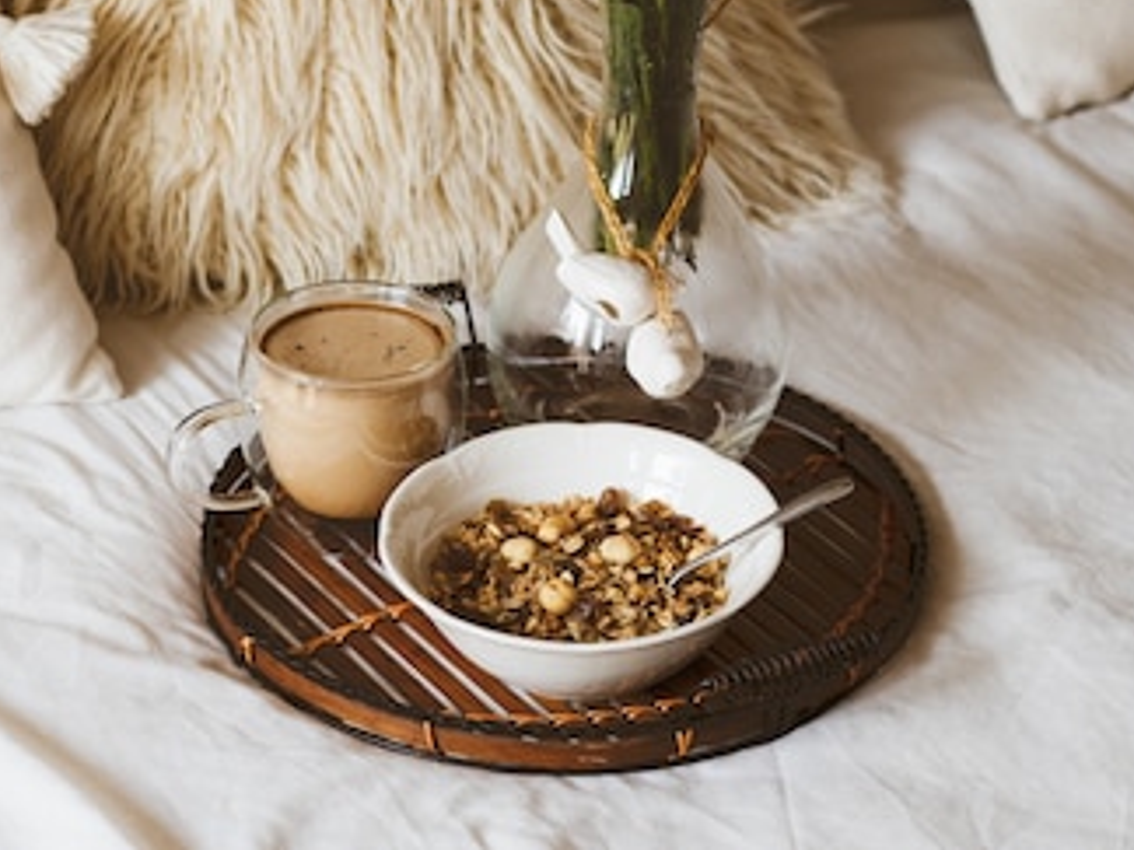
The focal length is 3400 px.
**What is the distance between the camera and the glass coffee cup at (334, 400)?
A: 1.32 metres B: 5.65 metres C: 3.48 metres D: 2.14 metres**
A

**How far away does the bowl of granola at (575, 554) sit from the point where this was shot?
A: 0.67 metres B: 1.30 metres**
B

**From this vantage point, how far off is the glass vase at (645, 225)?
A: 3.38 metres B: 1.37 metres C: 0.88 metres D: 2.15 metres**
B

